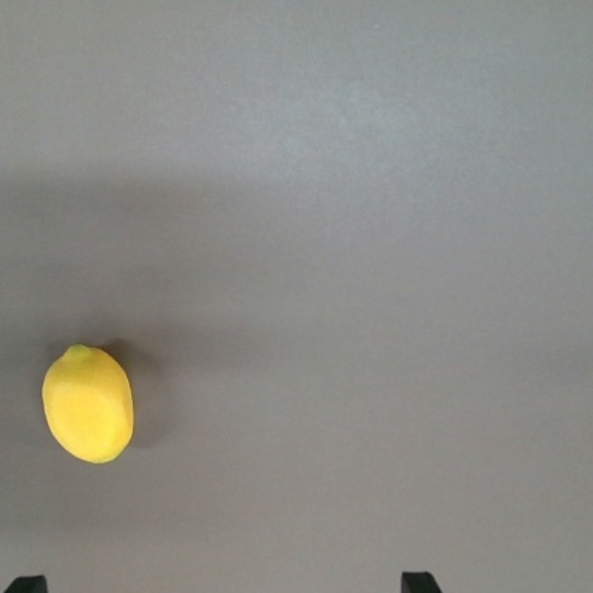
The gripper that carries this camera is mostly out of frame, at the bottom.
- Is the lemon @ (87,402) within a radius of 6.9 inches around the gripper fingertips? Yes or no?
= no
